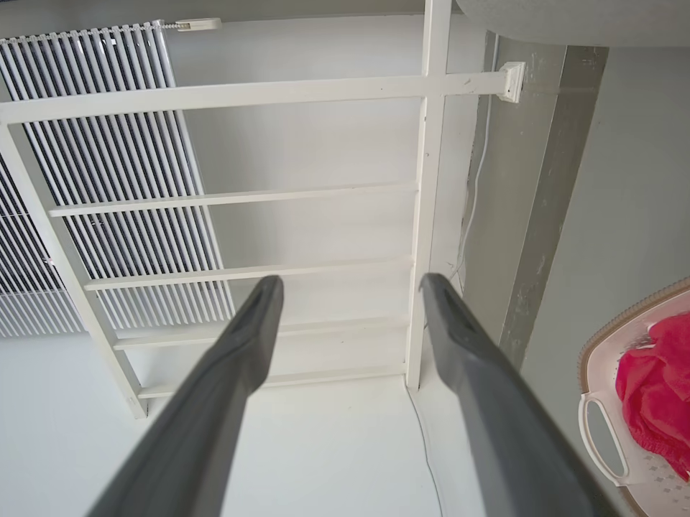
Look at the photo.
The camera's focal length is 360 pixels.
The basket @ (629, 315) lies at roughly 397 mm from the camera.
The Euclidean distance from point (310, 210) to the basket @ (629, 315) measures 811 mm.
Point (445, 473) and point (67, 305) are 1309 mm apart.
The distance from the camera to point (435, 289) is 100 mm.
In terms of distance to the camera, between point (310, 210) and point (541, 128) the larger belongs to point (310, 210).
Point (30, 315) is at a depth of 1128 mm.
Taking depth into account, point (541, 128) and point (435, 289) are 663 mm apart.
